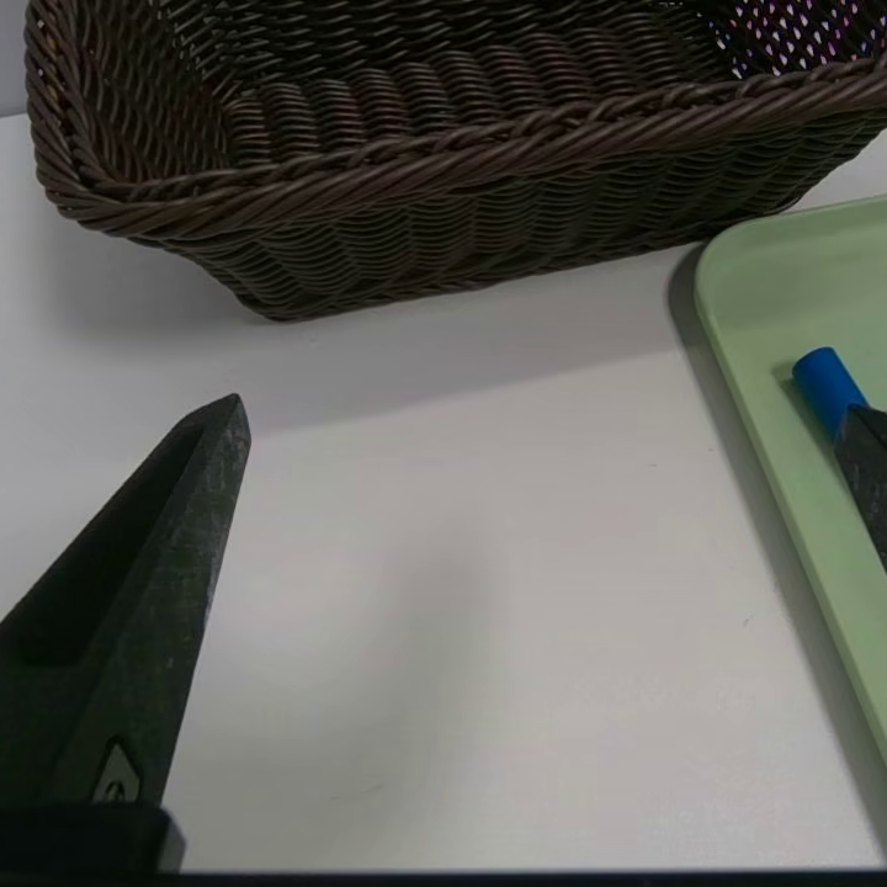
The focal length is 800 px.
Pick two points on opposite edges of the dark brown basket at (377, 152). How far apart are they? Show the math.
Actual size ≈ 26.3 cm
Edges: (37, 160), (844, 160)
Size in pixels = 844 - 37 = 807 px
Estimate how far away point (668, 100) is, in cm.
22.4
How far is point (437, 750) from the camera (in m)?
0.238
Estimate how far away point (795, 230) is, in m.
0.318
